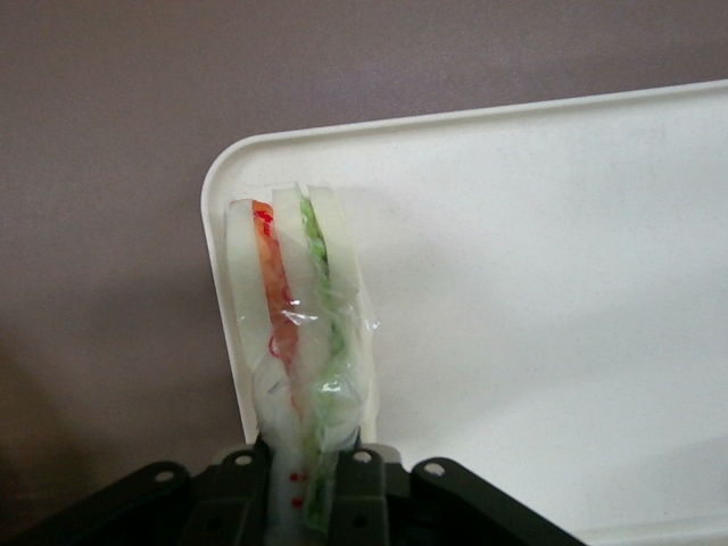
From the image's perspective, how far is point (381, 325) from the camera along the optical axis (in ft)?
0.780

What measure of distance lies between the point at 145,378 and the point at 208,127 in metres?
0.141

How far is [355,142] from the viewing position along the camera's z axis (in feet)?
0.726

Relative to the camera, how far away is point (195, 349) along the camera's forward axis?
244 millimetres

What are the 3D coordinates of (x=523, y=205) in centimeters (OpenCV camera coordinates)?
(8.1, -3.8, 22.8)

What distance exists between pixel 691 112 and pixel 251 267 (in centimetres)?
22.8

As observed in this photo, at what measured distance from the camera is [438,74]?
0.217 metres

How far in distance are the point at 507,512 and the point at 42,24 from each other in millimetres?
278

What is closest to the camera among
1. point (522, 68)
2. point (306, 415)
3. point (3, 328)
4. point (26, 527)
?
point (306, 415)

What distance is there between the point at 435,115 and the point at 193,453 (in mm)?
229

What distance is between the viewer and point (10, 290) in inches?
9.27

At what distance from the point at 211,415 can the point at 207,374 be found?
0.025 m

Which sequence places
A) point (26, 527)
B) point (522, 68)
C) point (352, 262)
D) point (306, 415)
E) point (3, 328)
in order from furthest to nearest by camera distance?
point (26, 527) → point (3, 328) → point (522, 68) → point (352, 262) → point (306, 415)

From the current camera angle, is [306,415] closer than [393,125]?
Yes

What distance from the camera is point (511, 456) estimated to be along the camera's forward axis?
0.254 m

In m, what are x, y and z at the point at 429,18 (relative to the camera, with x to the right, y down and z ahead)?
(0.030, -0.126, 0.212)

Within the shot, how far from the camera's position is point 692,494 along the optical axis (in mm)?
260

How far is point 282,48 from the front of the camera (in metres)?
0.214

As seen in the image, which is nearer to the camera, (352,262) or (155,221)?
(352,262)

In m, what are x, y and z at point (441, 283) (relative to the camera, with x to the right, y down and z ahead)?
(0.040, 0.003, 0.235)

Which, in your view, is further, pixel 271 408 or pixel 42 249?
pixel 42 249

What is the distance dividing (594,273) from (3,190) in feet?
1.020

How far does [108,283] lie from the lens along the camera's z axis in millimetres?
235
